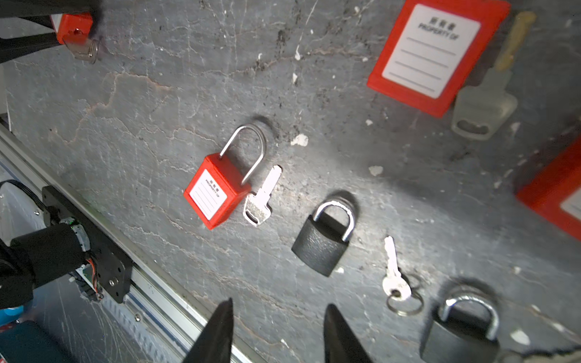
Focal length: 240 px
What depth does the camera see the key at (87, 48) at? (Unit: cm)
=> 23.1
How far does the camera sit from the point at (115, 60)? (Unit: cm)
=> 22.8
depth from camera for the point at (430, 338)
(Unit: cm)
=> 15.1
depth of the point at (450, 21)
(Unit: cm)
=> 10.6
